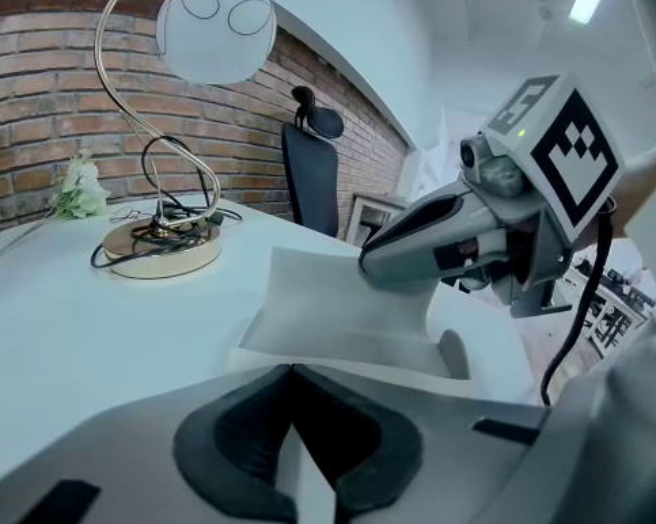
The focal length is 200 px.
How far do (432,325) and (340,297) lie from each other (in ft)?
0.355

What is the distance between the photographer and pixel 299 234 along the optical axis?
379mm

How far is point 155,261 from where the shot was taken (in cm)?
15.6

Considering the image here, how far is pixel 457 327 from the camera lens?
0.671ft

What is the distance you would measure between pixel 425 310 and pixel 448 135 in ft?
12.738

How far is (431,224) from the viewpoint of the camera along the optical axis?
13.7 centimetres

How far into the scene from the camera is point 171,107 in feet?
1.315

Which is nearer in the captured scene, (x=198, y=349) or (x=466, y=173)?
(x=198, y=349)

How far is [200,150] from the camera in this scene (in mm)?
535

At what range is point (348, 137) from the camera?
126.8 centimetres

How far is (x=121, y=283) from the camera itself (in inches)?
5.49

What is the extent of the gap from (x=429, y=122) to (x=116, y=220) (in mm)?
3253

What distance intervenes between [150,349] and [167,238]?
133mm

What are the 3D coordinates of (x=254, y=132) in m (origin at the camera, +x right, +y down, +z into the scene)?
(-0.268, -0.511, 0.684)

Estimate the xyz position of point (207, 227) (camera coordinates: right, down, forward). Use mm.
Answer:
(-156, -47, 235)

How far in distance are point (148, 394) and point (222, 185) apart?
740 millimetres

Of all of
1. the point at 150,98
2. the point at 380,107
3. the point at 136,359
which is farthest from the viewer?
the point at 380,107

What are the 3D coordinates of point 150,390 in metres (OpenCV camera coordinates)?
(-0.098, 0.074, 0.077)

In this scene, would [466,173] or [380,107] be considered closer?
[466,173]

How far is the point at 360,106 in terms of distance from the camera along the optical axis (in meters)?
1.245

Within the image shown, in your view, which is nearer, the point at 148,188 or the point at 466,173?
the point at 466,173

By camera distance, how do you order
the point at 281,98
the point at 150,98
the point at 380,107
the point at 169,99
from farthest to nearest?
the point at 380,107, the point at 281,98, the point at 169,99, the point at 150,98

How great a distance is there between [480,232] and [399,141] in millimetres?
2656
